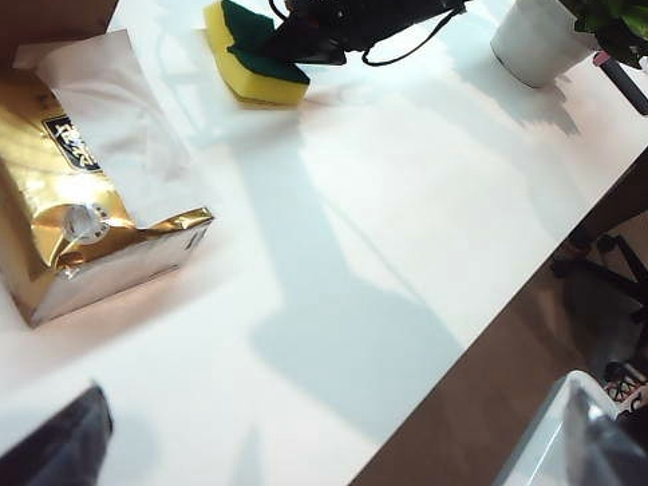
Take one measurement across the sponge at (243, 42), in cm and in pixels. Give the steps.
True span ≈ 10.8 cm
Edges: (218, 1), (280, 103)
Span in pixels = √((280 − 218)² + (103 − 1)²) = 119 px
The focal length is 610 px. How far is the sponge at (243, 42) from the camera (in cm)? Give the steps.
Depth = focal length × true span / span in pixels = 610 × 10.8 / 119 = 55.4 cm
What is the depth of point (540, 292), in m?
2.106
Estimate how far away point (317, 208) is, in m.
0.515
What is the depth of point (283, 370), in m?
0.401
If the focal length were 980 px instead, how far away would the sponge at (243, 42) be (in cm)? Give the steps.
Depth = focal length × true span / span in pixels = 980 × 10.8 / 119 = 88.9 cm
